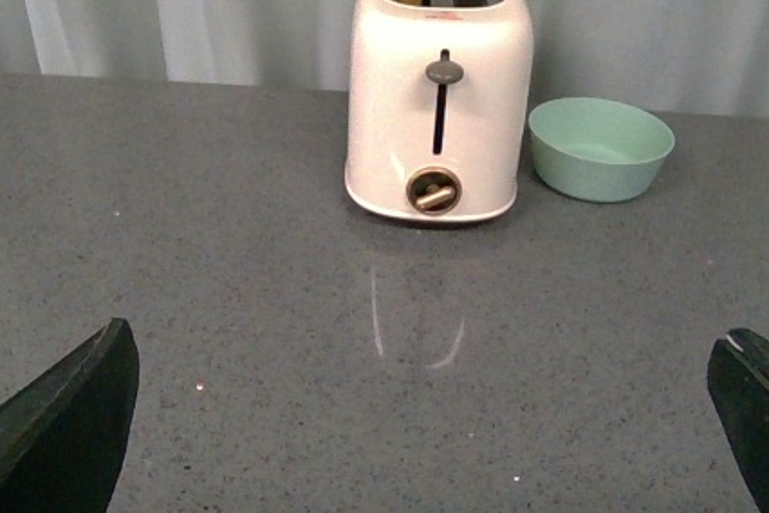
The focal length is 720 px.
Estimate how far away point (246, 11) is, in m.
0.751
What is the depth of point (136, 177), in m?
0.623
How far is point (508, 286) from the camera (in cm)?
50.1
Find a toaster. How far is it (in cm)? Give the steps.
Pixel: (439, 65)
Edge pixels: (351, 81), (528, 89)
Size in pixels = √((528 - 351)² + (89 - 81)²) = 177 px
Real size ≈ 12.4 cm
Depth = focal length · real size / size in pixels = 720 · 12.4 / 177 = 50.4 cm
